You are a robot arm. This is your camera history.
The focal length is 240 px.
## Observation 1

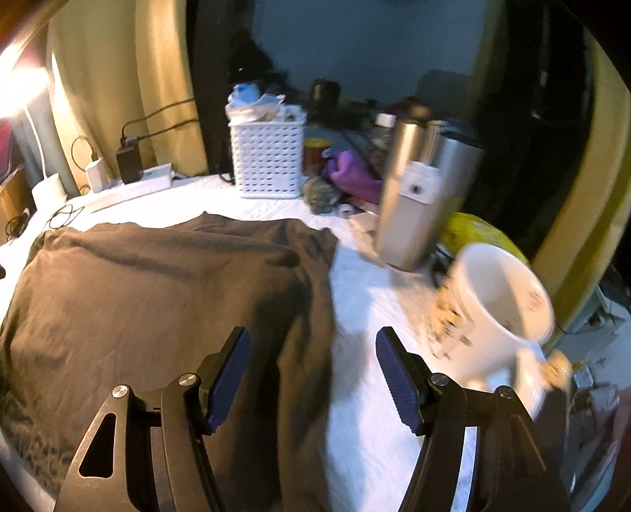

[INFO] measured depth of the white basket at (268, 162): 30.0 centimetres.
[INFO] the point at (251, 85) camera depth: 24.6 centimetres.
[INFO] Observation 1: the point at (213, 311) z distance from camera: 19.2 centimetres.
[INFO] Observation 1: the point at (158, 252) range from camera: 23.6 centimetres.
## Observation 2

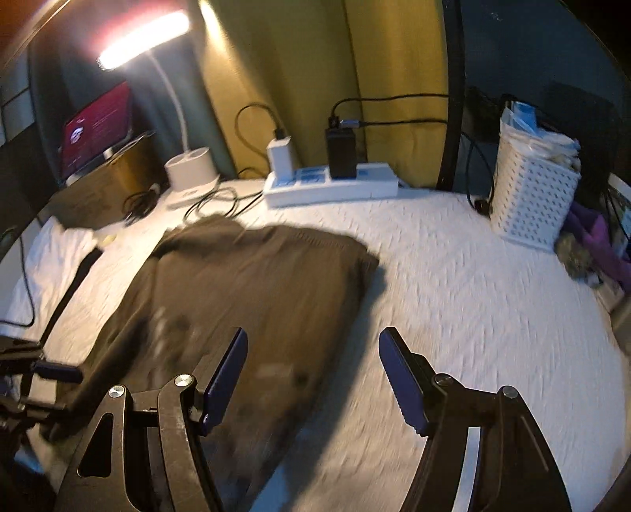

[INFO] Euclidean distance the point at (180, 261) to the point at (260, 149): 23.6 centimetres.
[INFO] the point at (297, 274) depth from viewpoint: 20.7 centimetres.
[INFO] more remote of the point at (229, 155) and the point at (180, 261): The point at (229, 155).
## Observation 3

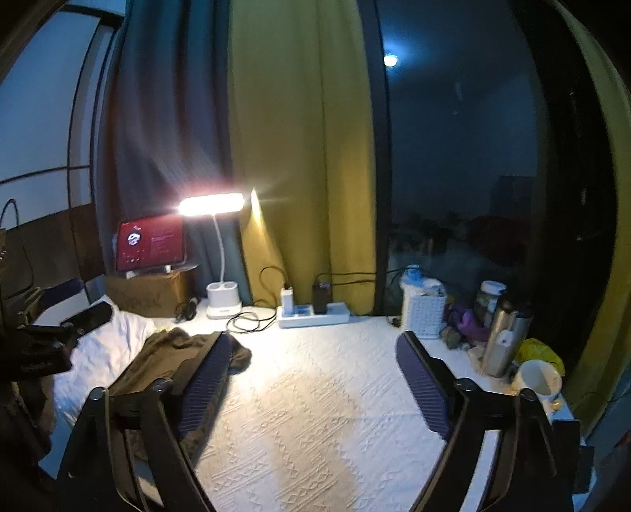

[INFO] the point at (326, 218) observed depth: 58.8 centimetres.
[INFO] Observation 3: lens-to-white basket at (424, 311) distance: 50.5 centimetres.
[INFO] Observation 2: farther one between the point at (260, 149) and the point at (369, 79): The point at (260, 149).
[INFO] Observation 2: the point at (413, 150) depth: 28.6 centimetres.
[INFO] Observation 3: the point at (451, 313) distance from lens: 54.7 centimetres.
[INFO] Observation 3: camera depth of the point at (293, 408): 36.4 centimetres.
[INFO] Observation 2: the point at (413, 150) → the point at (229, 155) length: 31.5 centimetres.
